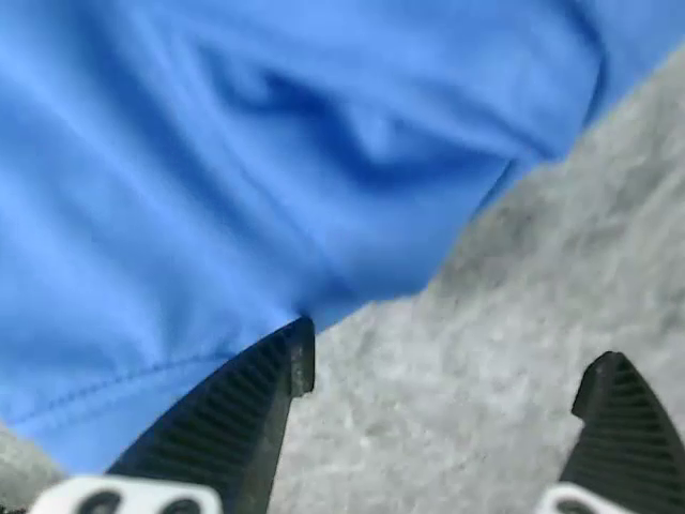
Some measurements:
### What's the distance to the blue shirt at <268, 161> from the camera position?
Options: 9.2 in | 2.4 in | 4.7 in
4.7 in

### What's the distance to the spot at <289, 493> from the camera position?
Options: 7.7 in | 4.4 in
7.7 in

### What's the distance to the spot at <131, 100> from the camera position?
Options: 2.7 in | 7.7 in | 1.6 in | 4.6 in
4.6 in

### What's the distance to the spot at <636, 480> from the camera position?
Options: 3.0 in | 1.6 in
3.0 in

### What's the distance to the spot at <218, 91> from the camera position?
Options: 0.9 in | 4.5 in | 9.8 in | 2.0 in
4.5 in

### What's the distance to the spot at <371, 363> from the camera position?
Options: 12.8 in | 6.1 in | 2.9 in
6.1 in

